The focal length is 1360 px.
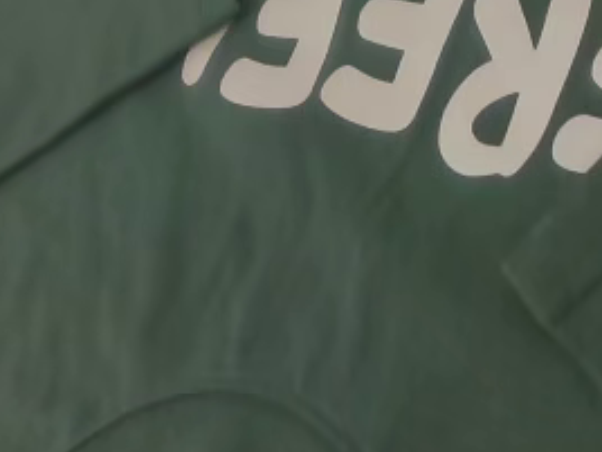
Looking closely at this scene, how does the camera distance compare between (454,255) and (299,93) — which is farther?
(299,93)

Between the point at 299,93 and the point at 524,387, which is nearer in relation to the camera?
the point at 524,387

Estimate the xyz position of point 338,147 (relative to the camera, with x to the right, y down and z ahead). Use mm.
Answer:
(10, -20, 353)

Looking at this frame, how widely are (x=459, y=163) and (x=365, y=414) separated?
63 millimetres

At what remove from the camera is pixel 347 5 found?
14.55 inches

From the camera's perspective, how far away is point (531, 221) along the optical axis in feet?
0.984

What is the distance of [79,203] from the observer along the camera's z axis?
42.5 centimetres

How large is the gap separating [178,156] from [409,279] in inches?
4.13

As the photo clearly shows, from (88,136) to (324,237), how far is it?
4.64 inches

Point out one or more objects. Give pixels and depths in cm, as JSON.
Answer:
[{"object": "letters", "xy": [481, 129], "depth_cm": 32.0}]

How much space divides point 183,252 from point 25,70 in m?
0.120

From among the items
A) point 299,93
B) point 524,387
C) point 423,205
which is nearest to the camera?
point 524,387

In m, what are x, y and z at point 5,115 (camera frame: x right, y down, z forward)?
(-0.098, -0.037, 0.468)

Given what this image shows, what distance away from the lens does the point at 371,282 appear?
12.93 inches

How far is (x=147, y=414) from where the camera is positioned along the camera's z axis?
370 mm

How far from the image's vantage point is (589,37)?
12.06 inches

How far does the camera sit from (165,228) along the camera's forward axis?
0.392 metres

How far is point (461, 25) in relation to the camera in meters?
0.337
